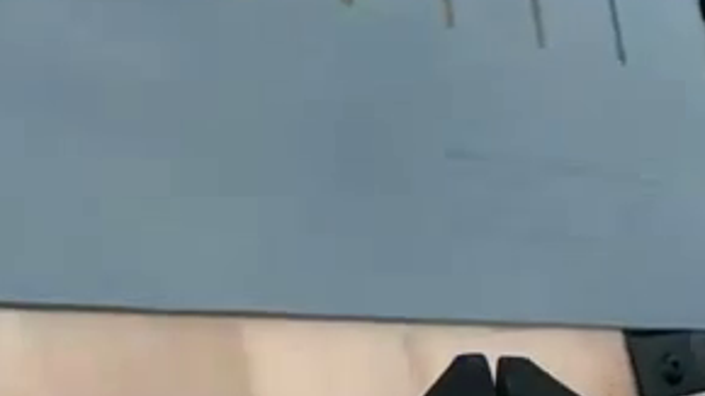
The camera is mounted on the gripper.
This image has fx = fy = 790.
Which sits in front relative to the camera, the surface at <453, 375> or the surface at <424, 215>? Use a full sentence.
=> Of the surface at <453, 375> and the surface at <424, 215>, the one in front from the camera's view is the surface at <453, 375>.
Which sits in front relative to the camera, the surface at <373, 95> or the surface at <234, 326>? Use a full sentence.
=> Of the surface at <373, 95> and the surface at <234, 326>, the one in front from the camera's view is the surface at <234, 326>.
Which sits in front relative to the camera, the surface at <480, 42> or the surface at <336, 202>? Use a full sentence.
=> Of the surface at <480, 42> and the surface at <336, 202>, the one in front from the camera's view is the surface at <336, 202>.
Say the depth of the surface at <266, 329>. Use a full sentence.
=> The surface at <266, 329> is at a depth of 18 centimetres.
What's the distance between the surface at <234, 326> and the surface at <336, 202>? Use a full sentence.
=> The vector from the surface at <234, 326> to the surface at <336, 202> has a length of 4 centimetres.
